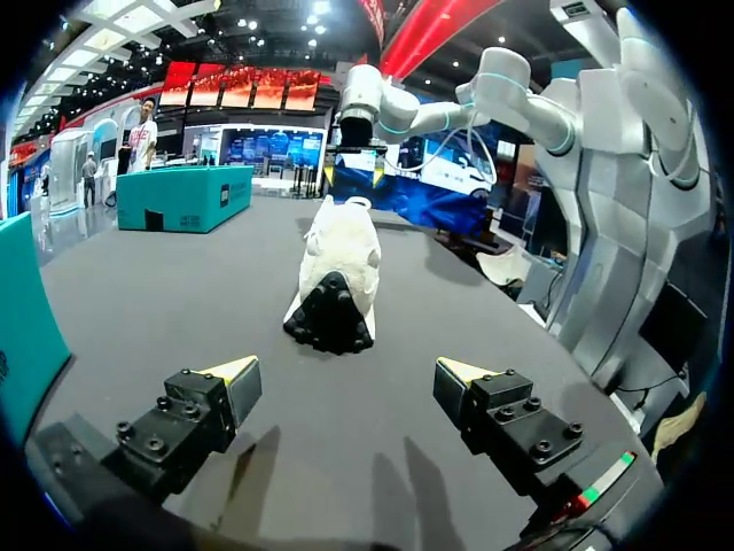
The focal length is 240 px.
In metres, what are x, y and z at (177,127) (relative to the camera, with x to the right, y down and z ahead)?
(-4.323, -3.482, 3.727)

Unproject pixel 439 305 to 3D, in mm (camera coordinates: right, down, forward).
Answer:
(117, 45, 337)

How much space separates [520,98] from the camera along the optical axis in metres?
0.326

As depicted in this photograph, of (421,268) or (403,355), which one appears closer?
(403,355)

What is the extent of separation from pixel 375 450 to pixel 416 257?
0.445 m

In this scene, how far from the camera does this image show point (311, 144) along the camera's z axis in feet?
16.699

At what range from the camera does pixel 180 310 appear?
0.215m

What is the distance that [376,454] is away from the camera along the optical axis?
127 mm

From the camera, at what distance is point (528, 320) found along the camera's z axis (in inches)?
13.19

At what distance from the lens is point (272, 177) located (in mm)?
5177

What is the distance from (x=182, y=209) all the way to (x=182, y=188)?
0.046 m

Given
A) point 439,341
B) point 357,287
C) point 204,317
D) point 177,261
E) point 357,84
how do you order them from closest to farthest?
1. point 357,287
2. point 204,317
3. point 439,341
4. point 177,261
5. point 357,84

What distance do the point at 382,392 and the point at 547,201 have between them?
137.7 cm

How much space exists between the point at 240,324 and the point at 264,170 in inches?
230.25

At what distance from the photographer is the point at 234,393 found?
71 mm

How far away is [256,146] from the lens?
4751 millimetres

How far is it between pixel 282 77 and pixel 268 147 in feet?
6.124

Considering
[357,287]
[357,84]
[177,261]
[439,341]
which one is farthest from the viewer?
[357,84]

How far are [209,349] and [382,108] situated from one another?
63.5cm

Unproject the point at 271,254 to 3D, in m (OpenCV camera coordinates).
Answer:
(-0.155, -0.036, 0.407)

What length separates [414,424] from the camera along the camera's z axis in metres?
0.153

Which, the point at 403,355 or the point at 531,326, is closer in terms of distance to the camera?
the point at 403,355
